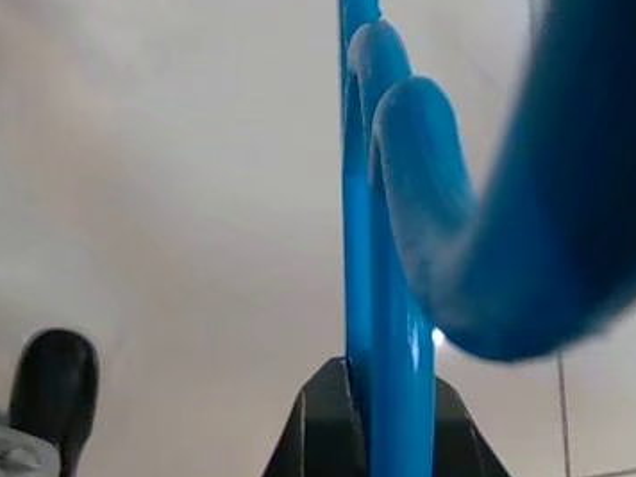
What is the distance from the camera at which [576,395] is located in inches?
31.01

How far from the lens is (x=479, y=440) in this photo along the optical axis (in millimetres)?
81

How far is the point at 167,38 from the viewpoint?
0.699m

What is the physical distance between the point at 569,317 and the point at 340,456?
34 millimetres

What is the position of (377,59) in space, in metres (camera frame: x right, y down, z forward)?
(0.007, -0.021, 0.088)

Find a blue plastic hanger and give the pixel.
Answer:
[376, 274]

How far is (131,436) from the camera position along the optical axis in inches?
26.35

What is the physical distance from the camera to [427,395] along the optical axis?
2.65 inches

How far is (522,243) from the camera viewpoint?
5.3cm

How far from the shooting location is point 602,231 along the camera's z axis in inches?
1.93

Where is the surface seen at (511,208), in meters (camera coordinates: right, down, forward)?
(0.014, -0.002, 0.054)

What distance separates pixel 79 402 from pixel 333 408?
60.2 cm

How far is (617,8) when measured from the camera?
0.049 m

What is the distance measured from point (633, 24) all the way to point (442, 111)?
0.076ft
